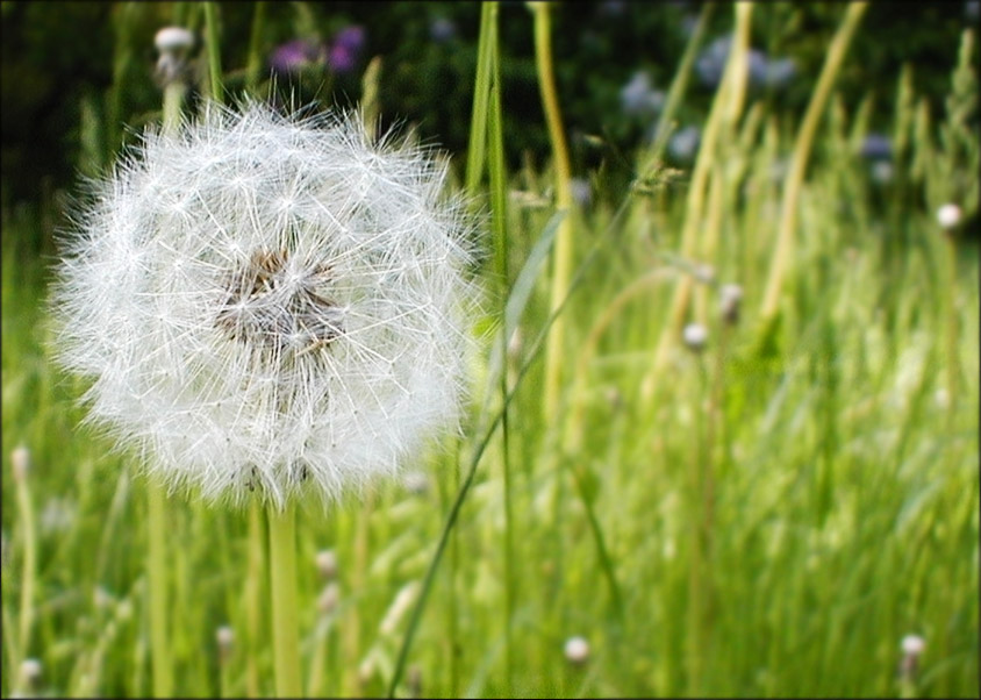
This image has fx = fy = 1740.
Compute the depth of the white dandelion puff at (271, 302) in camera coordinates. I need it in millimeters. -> Looking through the camera, the white dandelion puff at (271, 302) is about 192 mm away.
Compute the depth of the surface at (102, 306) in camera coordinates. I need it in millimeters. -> Looking through the camera, the surface at (102, 306) is about 201 mm away.
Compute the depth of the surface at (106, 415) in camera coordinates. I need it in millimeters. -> Looking through the camera, the surface at (106, 415) is about 198 mm away.
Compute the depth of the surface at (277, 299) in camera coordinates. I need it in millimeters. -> Looking through the camera, the surface at (277, 299) is about 192 mm away.
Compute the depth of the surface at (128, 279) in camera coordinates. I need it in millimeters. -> Looking through the camera, the surface at (128, 279) is about 201 mm away.
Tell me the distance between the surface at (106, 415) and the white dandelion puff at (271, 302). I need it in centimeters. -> The actual distance between the surface at (106, 415) and the white dandelion puff at (271, 302) is close to 2.4 cm.
